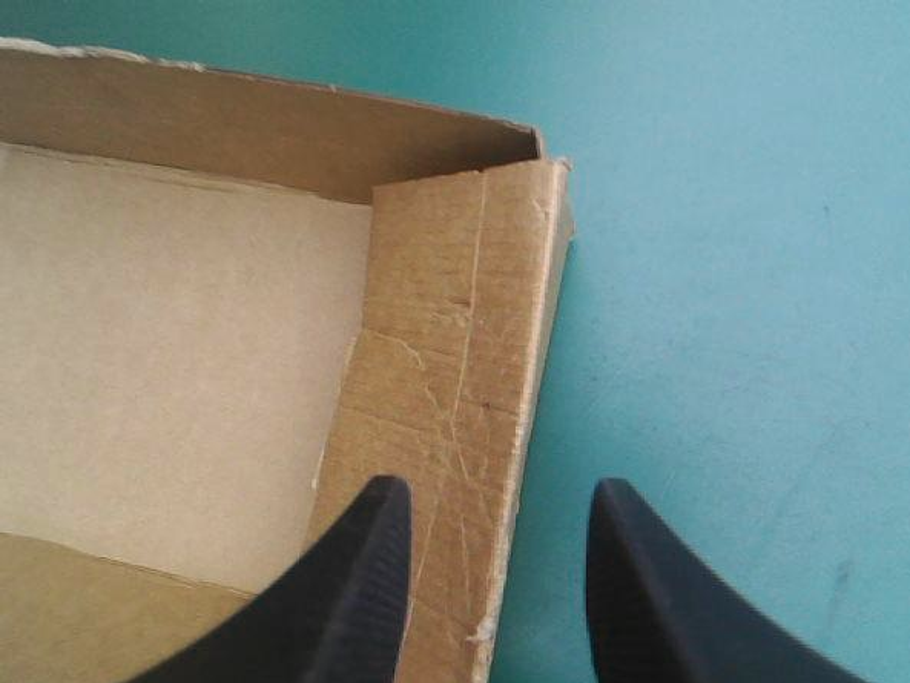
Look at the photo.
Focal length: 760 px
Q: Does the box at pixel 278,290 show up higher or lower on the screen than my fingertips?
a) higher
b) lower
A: a)
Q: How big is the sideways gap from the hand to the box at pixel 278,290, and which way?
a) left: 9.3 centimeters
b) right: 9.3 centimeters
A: a)
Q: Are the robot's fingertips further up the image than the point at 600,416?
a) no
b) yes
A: a)
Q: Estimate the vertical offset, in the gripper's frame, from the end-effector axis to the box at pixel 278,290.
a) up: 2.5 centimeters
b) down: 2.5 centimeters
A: b)
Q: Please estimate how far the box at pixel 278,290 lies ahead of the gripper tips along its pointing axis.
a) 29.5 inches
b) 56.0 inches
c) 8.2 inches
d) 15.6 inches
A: c)
